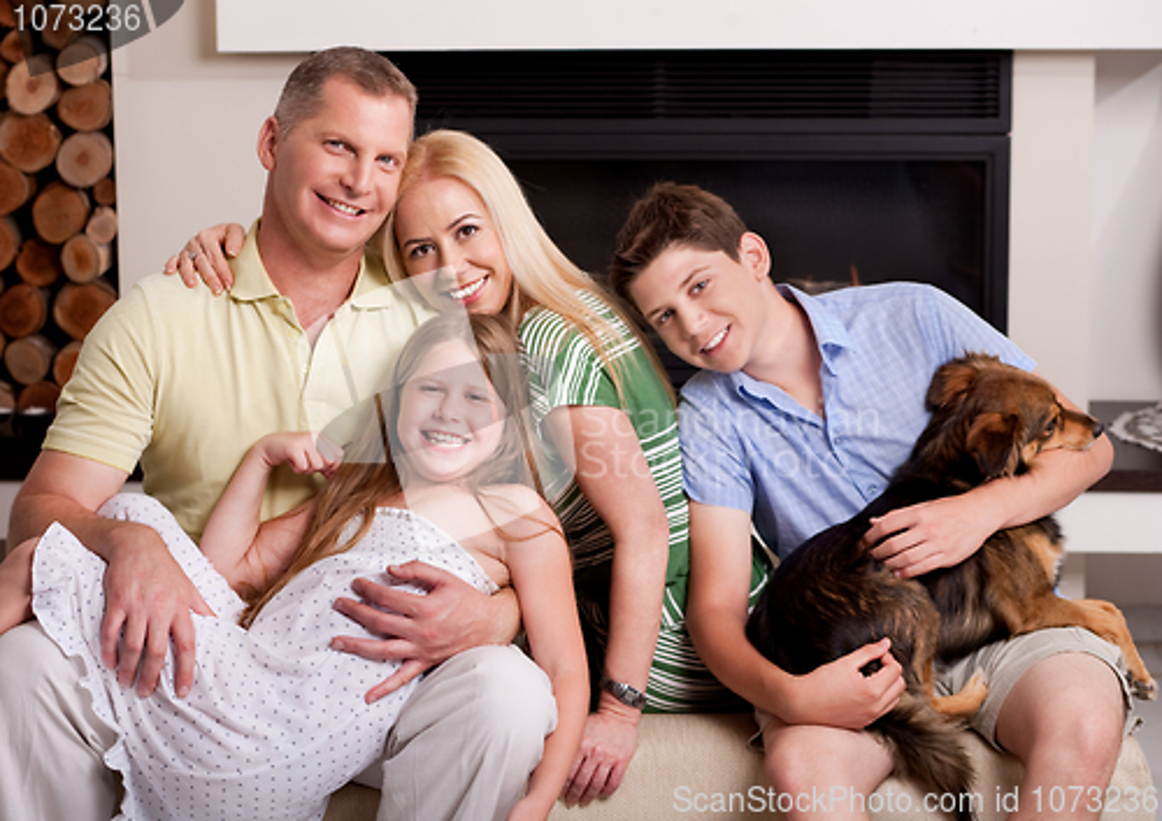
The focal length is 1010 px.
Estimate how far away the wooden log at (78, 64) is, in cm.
183.4
